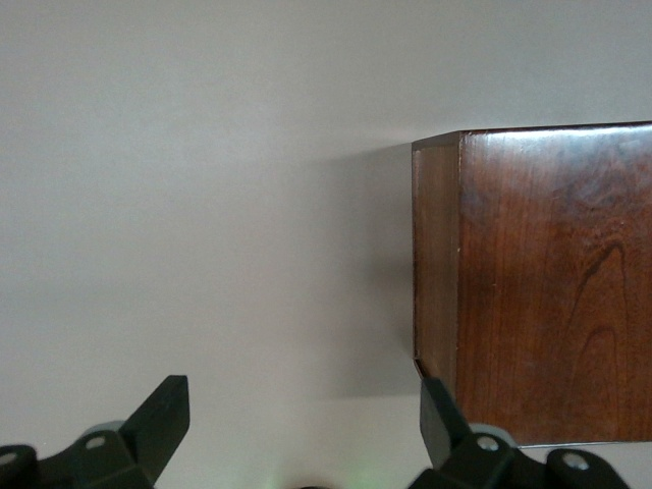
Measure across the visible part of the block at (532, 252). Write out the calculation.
Real span ≈ 33.9 cm
Edge pixels: (532, 128), (532, 443)
Span in the image = 443 − 128 = 315 px
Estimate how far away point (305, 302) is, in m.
0.623
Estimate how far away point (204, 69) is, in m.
0.554
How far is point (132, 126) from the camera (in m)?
0.569
